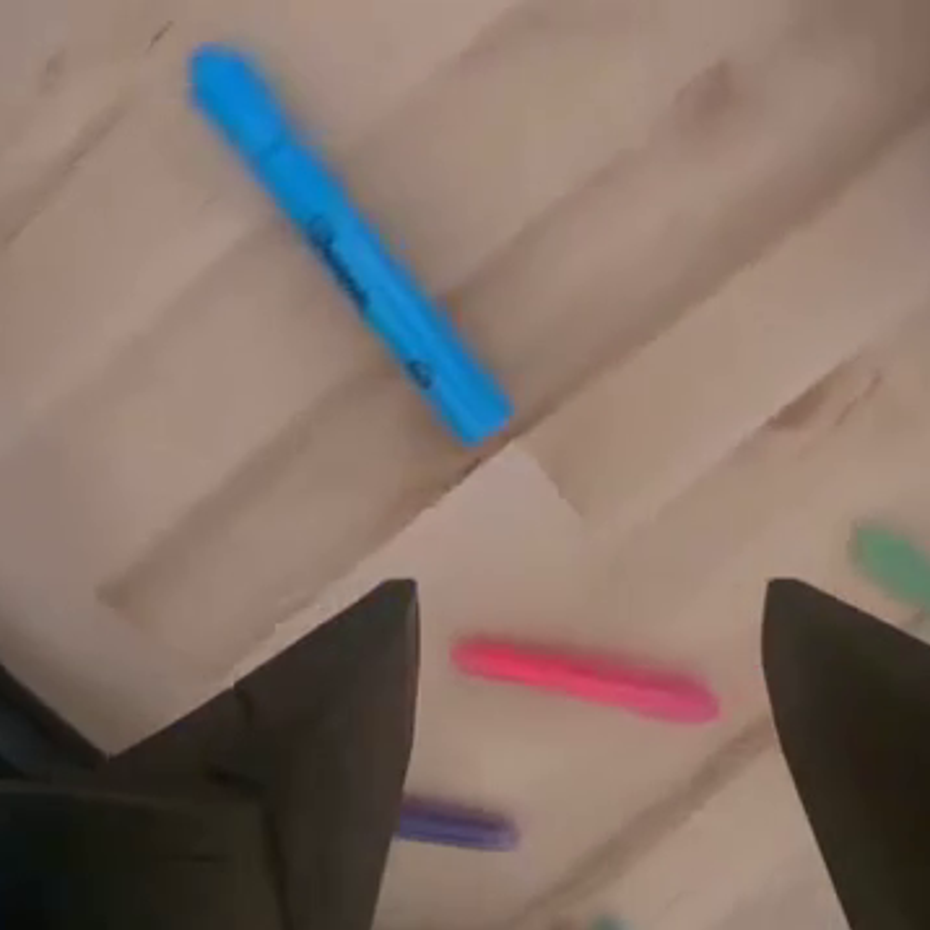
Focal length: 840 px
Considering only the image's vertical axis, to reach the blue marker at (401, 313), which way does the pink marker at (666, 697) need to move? up
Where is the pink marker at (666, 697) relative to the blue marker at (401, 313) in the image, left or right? right
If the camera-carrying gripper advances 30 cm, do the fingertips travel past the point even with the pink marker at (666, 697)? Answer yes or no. yes
